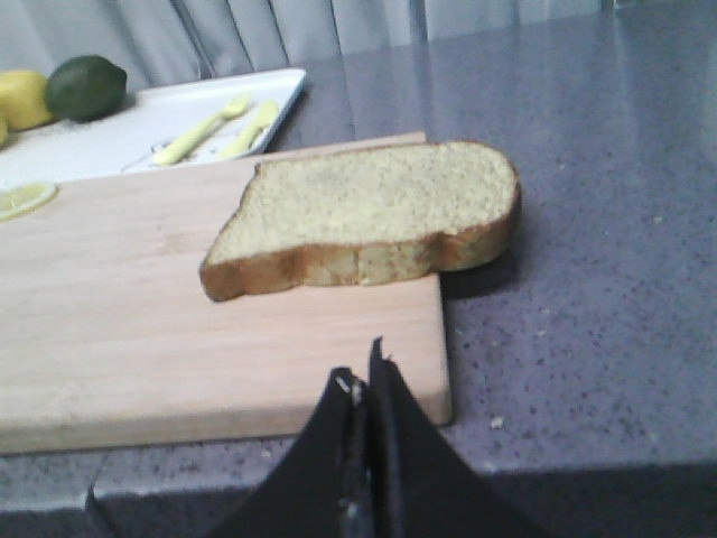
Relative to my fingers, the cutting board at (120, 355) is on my left.
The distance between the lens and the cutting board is twenty-three centimetres.
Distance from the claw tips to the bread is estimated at fifteen centimetres.
